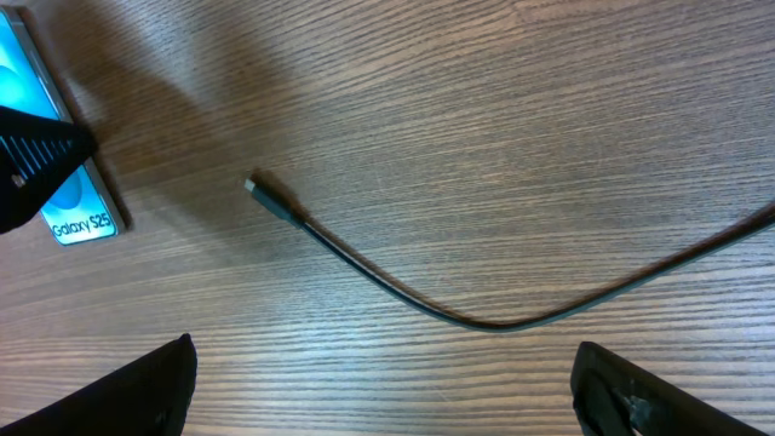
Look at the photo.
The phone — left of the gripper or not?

Yes

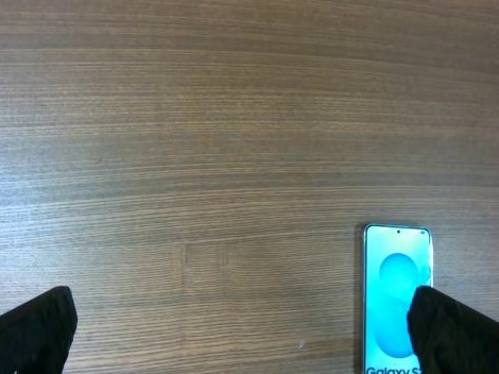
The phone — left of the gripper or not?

No

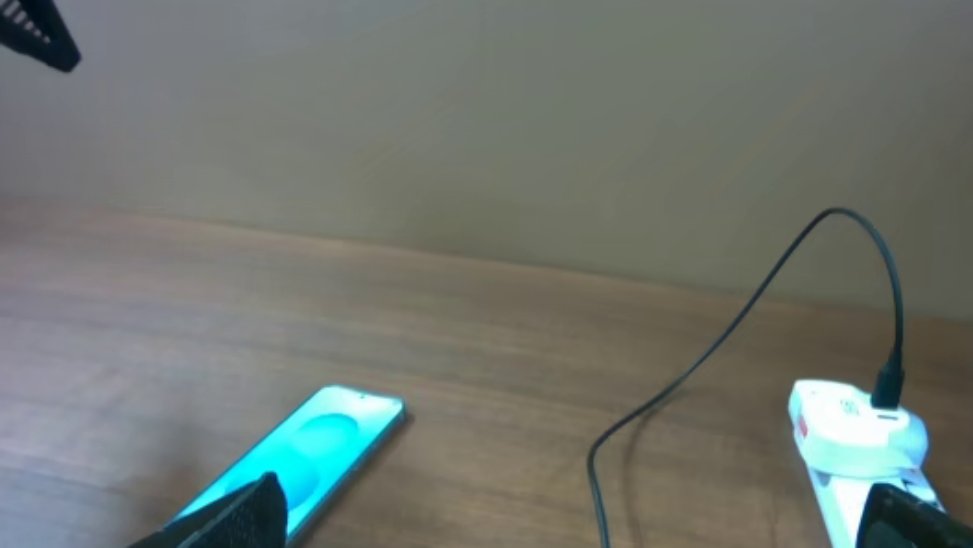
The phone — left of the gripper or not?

Yes

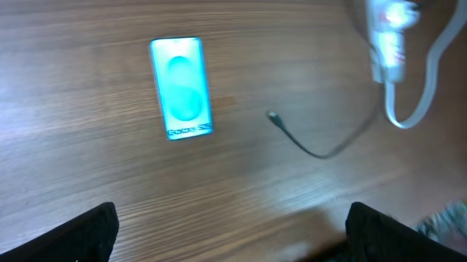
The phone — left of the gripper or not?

Yes

